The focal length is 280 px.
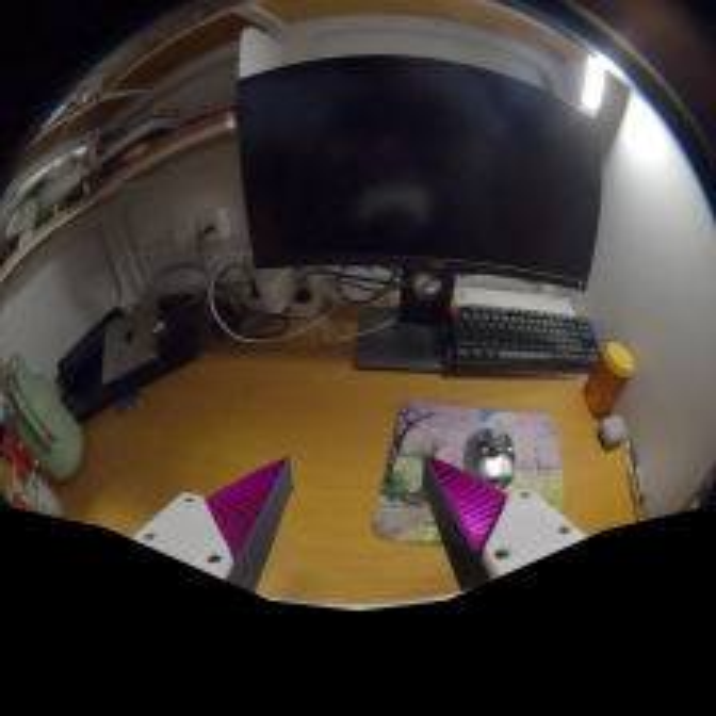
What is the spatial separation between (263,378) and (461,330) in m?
0.358

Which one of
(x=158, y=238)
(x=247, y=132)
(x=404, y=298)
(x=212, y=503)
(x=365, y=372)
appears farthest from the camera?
(x=158, y=238)

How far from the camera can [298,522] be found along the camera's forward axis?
294 mm

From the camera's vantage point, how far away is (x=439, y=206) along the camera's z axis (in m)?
0.323

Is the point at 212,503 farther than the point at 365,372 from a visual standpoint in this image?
No

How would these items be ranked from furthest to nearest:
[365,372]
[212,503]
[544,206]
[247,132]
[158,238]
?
[158,238]
[365,372]
[544,206]
[247,132]
[212,503]

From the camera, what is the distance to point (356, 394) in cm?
44.7

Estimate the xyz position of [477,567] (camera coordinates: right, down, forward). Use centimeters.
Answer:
(3.8, 6.8, 6.4)

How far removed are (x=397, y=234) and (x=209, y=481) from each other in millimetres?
435

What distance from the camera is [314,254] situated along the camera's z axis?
0.382 m

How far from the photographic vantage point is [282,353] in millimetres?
530

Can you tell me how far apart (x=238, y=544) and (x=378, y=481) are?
289mm

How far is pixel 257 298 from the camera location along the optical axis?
2.024 ft

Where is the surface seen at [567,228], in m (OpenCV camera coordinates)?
(0.321, -0.197, 0.301)

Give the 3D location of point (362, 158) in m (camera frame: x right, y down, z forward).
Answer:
(0.006, -0.256, 0.294)

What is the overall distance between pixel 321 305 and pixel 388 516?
0.470 meters

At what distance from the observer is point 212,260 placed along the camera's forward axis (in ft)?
2.210

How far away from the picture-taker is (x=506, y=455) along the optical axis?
307mm

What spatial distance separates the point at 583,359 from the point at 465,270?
12.46 inches

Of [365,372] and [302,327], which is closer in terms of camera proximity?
[365,372]

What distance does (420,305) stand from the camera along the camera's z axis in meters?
0.526

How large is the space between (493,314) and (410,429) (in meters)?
0.270

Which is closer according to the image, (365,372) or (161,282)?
(365,372)
